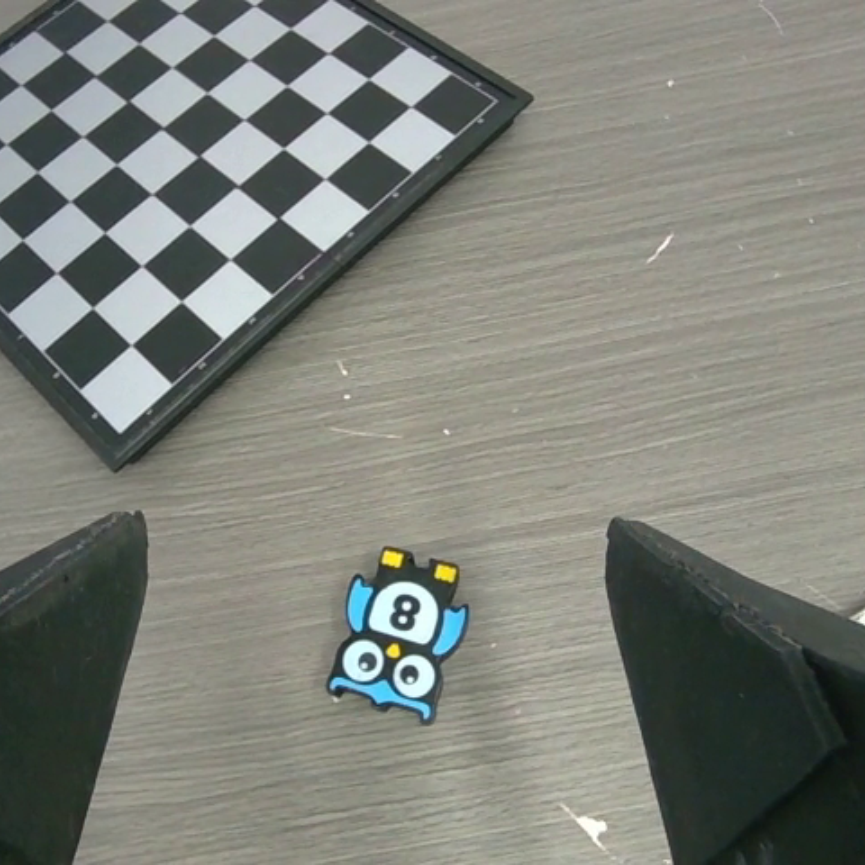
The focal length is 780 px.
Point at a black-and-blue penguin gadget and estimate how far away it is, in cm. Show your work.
Position in the image: (406, 622)
Edges: (377, 707), (420, 566)
Size in the image = sqrt((420 - 377)**2 + (707 - 566)**2) = 147 px
Physical size ~ 6.3 cm
Distance = focal length * physical size / size in the image = 780 * 6.3 / 147 = 33.4 cm
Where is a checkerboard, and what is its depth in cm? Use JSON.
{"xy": [141, 179], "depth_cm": 45.3}
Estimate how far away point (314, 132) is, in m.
0.45
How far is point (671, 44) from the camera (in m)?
0.48
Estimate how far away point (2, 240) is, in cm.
44.5
